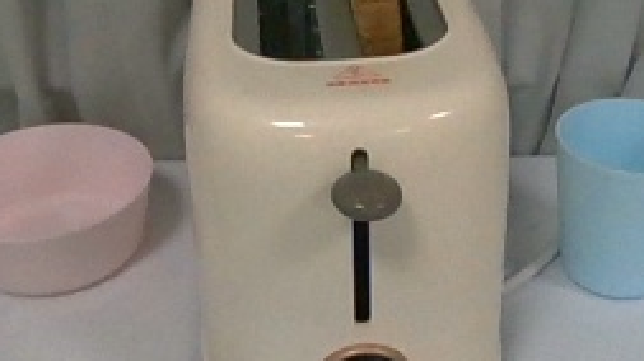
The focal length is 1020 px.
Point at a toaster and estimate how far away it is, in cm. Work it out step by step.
Location: (347, 169)
Opposite edges: (189, 176), (507, 176)
Apparent size = 507 - 189 = 318 px
True size ≈ 12.3 cm
Depth = focal length * true size / apparent size = 1020 * 12.3 / 318 = 39.5 cm
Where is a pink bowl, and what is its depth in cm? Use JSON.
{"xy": [42, 202], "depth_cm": 59.1}
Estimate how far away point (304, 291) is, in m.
0.391
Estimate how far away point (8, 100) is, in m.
0.605
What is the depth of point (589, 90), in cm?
59.5
